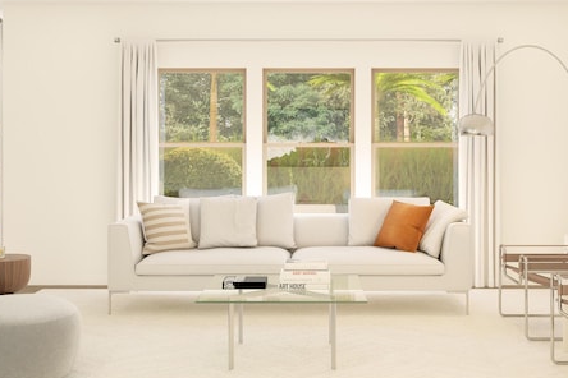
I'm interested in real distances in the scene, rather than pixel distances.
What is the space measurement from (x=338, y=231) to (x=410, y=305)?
3.00ft

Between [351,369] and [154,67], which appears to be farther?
[154,67]

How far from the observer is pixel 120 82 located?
324 inches

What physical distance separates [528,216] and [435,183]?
3.09 ft

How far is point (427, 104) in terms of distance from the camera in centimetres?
832

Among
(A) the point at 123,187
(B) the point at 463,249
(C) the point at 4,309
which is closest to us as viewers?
(C) the point at 4,309

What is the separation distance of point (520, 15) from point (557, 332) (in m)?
3.33

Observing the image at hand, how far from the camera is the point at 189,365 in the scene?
5246 mm

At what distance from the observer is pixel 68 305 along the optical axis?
5.06 meters

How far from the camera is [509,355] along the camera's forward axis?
5.47 meters

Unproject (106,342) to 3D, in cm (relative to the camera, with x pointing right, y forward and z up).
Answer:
(-119, 586, -103)

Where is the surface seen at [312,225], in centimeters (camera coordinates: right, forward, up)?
(25, 758, -32)

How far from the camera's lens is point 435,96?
831 cm

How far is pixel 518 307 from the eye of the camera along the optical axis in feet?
23.3

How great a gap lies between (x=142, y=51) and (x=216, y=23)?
2.46ft

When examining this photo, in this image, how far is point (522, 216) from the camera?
8211 mm

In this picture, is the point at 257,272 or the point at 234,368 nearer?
the point at 234,368

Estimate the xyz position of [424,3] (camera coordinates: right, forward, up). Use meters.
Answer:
(1.33, 8.10, 1.76)

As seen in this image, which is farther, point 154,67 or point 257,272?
point 154,67

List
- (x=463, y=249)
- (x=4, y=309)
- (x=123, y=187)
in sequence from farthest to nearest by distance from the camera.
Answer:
1. (x=123, y=187)
2. (x=463, y=249)
3. (x=4, y=309)

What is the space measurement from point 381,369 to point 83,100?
4.46 m

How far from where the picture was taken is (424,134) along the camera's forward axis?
836cm

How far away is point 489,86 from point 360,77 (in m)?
1.23
